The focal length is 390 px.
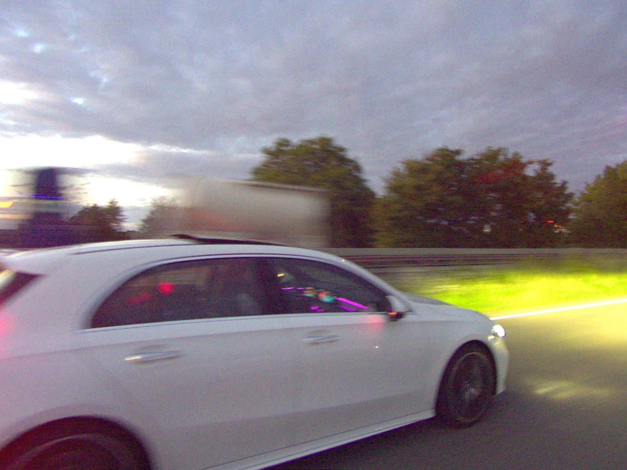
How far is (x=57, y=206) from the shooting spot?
11.7 m

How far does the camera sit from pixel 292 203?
15970 mm

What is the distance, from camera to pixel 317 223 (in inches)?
652

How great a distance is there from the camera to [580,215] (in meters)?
41.3

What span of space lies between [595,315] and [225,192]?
11748mm

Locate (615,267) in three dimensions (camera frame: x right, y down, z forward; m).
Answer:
(10.26, 1.06, 13.12)

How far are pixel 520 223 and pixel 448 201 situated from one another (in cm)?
1374

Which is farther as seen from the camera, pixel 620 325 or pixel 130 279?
pixel 620 325

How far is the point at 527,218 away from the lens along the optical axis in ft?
112

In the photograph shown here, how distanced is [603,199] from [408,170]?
28.0m

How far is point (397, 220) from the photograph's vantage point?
27.3 m

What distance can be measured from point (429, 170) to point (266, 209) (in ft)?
52.6

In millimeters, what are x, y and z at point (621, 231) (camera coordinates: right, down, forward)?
(35137, -398, 43950)

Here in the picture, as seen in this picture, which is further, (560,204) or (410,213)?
(560,204)

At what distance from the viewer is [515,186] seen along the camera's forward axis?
32.9 metres

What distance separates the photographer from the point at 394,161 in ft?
91.3

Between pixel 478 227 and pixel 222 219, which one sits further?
pixel 478 227

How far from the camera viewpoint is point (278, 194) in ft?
51.9

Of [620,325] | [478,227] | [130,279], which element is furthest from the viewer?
[478,227]

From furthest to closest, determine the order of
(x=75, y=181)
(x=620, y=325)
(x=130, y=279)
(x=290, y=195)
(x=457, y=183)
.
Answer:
1. (x=457, y=183)
2. (x=290, y=195)
3. (x=75, y=181)
4. (x=620, y=325)
5. (x=130, y=279)

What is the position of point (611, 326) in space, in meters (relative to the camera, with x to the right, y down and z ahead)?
(5.19, 1.52, 6.70)

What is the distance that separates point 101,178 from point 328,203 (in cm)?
870

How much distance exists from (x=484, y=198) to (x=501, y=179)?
5.48 meters
